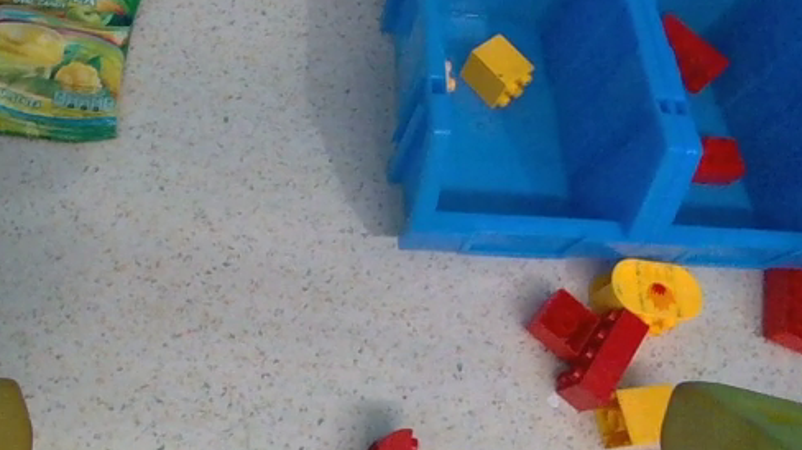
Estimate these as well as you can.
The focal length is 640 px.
Operator: To get my fingers lined up with the green packet near (28, 55), which way and how far do I move sideways? (Unit: centimetres)
Robot: The arm's lateral step to align the jaws with the green packet near (28, 55) is 21.4 cm left.
Operator: Quick sanity check: is the yellow block near (495, 71) closer than 60 cm to the end effector tips?
Robot: Yes.
Operator: Does reaching the blue tray near (580, 169) mean moving the hand left or right?
Robot: Measured against the claw, the blue tray near (580, 169) lies right.
Operator: How deep is the blue tray near (580, 169) relative to the fingertips, in the gripper's pointing direction? (Unit: centimetres)
Robot: The forward distance from the fingertips along the approach axis to the blue tray near (580, 169) is 34.9 cm.
Operator: How far forward must the end effector still travel before its fingertips draw even with the green packet near (28, 55)? (Unit: centimetres)
Robot: For the fingertips to be even with the green packet near (28, 55), the arm must advance 35.1 cm.
